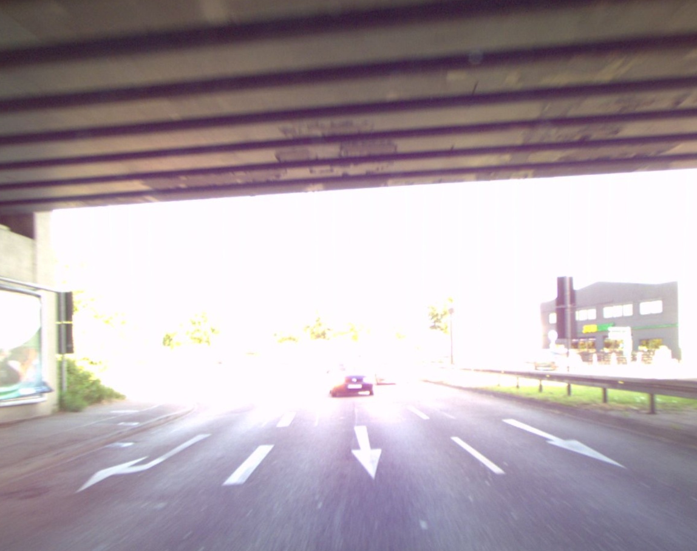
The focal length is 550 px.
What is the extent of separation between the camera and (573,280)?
15.7 meters

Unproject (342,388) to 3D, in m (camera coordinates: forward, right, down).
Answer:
(20.05, -0.13, 4.21)

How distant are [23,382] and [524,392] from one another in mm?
14170

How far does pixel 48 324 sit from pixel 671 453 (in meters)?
14.5

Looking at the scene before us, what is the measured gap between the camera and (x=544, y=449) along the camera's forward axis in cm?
835

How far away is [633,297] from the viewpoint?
2007 inches

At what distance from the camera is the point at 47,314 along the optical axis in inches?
580

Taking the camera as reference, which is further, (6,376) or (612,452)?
(6,376)

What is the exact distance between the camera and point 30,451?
9.58 meters

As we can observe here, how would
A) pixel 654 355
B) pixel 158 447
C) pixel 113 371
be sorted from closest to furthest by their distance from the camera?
pixel 158 447 → pixel 654 355 → pixel 113 371

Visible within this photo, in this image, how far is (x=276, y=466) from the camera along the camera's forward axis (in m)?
8.17

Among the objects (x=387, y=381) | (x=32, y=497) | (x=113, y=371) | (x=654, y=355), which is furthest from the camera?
(x=113, y=371)

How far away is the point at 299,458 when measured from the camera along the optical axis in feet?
28.4

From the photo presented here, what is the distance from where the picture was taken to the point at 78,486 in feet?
24.5

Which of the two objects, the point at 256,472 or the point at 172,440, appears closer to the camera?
the point at 256,472

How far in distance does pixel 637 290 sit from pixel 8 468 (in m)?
53.2

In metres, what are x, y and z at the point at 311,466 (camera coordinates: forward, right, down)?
(8.05, -0.52, 2.89)

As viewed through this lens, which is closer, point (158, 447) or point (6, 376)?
point (158, 447)

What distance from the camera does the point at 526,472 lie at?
6.94 metres

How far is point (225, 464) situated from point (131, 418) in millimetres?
6801

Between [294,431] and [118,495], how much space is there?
5516mm

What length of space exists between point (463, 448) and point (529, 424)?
3.04 metres

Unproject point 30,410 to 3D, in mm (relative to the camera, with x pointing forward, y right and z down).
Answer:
(13516, -7671, 3336)
